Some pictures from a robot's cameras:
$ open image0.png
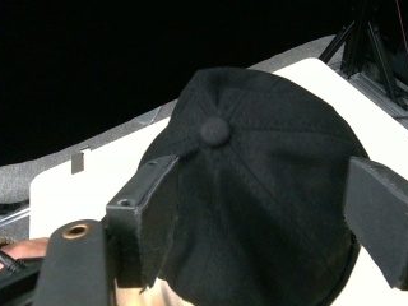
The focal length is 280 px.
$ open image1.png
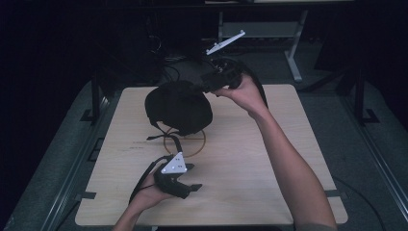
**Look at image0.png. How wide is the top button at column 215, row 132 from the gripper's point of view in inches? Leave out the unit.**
0.6

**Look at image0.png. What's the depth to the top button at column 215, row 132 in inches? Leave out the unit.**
5.6

